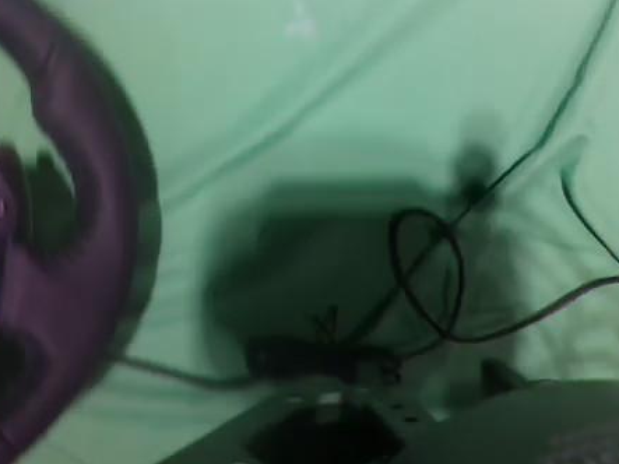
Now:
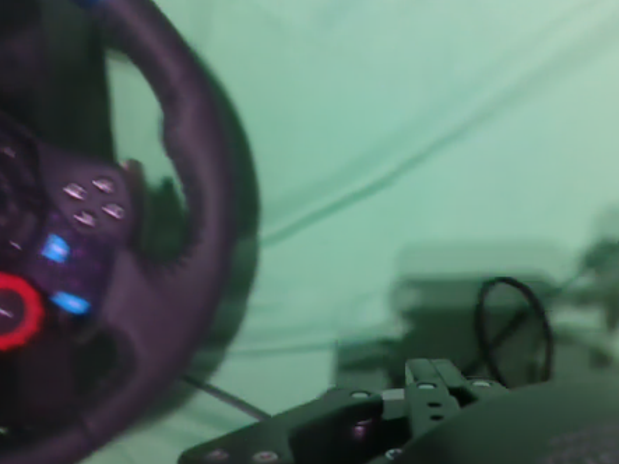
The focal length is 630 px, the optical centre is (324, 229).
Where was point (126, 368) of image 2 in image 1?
[39, 371]
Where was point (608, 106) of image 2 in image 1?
[495, 30]
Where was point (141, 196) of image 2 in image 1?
[20, 179]
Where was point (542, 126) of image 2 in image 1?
[435, 56]
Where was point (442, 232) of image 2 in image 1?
[348, 174]
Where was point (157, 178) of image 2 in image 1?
[32, 153]
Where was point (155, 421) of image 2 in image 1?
[77, 407]
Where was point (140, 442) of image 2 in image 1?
[64, 430]
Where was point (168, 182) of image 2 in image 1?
[45, 155]
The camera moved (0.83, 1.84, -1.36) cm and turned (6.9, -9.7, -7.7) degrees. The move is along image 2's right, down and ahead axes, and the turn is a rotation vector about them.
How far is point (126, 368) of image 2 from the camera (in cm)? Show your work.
Match in image 1: (39, 371)
Lens distortion: small
Corrected for the turn = (39, 371) rotated by (-6.9, 9.7, 7.7) degrees = (132, 410)
Shift in y = 410 - 368 = 42 px
Pixels from centre = 410 - 229 = 181 px
Depth = (focal length * move down - pixels from centre * move ahead) / shift = (630 * 1.84 - 181 * (-1.36)) / 42 = (1159.2 - (-246.16)) / 42 = 1405.36 / 42 = 33.5 cm
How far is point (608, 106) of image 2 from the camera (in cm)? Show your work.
Match in image 1: (495, 30)
Lens distortion: small
Corrected for the turn = (495, 30) rotated by (-6.9, 9.7, 7.7) degrees = (631, 133)
Shift in y = 133 - 106 = 27 px
Pixels from centre = 133 - 229 = -96 px
Depth = (focal length * move down - pixels from centre * move ahead) / shift = (630 * 1.84 - (-96) * (-1.36)) / 27 = (1159.2 - 130.56) / 27 = 1028.64 / 27 = 38.1 cm
